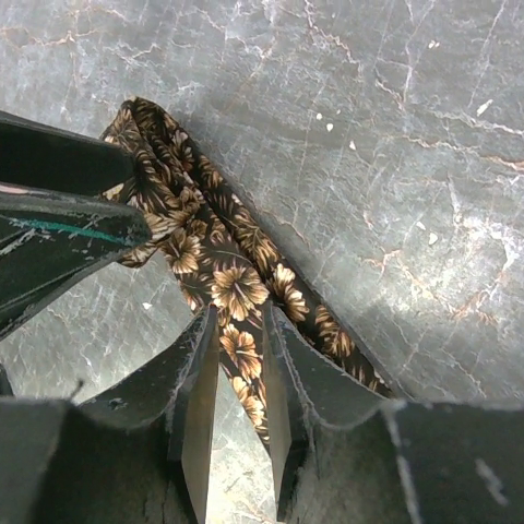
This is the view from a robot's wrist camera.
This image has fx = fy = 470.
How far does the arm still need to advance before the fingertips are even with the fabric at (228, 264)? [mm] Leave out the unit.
45
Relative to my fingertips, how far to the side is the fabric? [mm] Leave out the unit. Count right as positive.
-5
